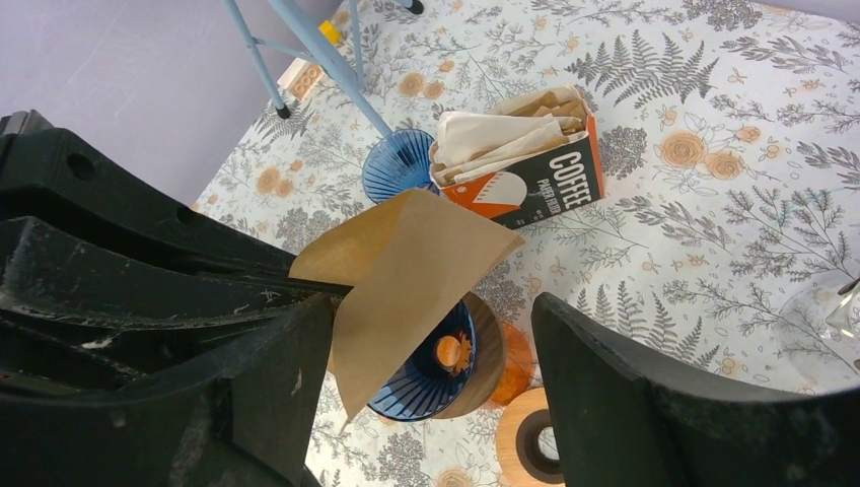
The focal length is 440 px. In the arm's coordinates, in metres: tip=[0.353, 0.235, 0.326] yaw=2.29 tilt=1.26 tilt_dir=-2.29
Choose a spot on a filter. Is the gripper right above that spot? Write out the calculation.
Filter: at (416, 272)
Going straight down, the gripper lands at: (435, 304)
Offset right in the image ≈ -0.004 m
Offset up in the image ≈ 0.010 m
Image right, in the arm's axes = (cos(yaw), sin(yaw)) = (cos(2.29), sin(2.29)) = (-0.659, 0.752)
Image up, in the arm's axes = (-sin(yaw), cos(yaw)) = (-0.752, -0.659)
Move = offset right * image right + offset up * image up = -0.004 * (-0.659, 0.752) + 0.010 * (-0.752, -0.659) = (-0.005, -0.010) m
New position = tip + move = (0.353, 0.235) + (-0.005, -0.010) = (0.348, 0.225) m
Length of the move = sqrt((-0.005)^2 + (-0.010)^2) = 0.011 m
Lined up (within 0.02 m)? 0.011 < 0.02, so yes
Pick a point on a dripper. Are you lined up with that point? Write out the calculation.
Dripper: at (438, 374)
Going straight down, the gripper lands at: (435, 304)
Offset right in the image ≈ -0.083 m
Offset up in the image ≈ -0.006 m
Image right, in the arm's axes = (cos(yaw), sin(yaw)) = (cos(2.29), sin(2.29)) = (-0.659, 0.752)
Image up, in the arm's axes = (-sin(yaw), cos(yaw)) = (-0.752, -0.659)
Move = offset right * image right + offset up * image up = -0.083 * (-0.659, 0.752) + (-0.006) * (-0.752, -0.659) = (0.059, -0.058) m
New position = tip + move = (0.353, 0.235) + (0.059, -0.058) = (0.412, 0.177) m
Length of the move = sqrt(0.059^2 + (-0.058)^2) = 0.083 m
Lined up (within 0.02 m)? 0.083 >= 0.02, so no
